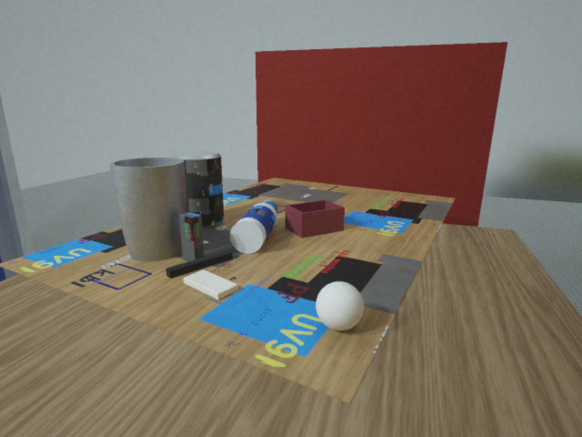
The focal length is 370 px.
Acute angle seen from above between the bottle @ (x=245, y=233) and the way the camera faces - 9 degrees
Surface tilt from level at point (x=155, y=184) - 89 degrees
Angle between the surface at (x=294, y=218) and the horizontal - 90 degrees
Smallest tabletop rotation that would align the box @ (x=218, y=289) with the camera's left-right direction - 39 degrees
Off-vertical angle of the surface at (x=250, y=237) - 0 degrees
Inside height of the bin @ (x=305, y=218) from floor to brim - 3.3 cm
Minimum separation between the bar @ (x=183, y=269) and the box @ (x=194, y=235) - 0.6 cm
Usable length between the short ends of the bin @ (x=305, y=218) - 6.7 cm
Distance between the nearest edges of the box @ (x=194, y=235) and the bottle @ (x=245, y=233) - 3.8 cm
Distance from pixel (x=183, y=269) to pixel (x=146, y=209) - 7.9 cm
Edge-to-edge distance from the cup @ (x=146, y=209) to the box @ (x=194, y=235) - 1.0 cm
